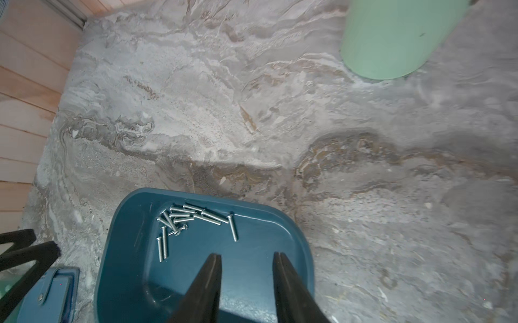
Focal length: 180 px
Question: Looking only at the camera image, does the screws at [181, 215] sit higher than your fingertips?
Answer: yes

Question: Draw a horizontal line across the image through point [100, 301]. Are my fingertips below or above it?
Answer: above

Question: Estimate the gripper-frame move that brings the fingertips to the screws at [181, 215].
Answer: left by 10.4 centimetres; down by 10.5 centimetres; forward by 14.6 centimetres

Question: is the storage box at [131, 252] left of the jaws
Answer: yes

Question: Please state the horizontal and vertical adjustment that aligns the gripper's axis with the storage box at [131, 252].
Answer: left by 16.4 centimetres; down by 13.3 centimetres

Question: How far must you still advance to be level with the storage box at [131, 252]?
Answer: 10.8 centimetres

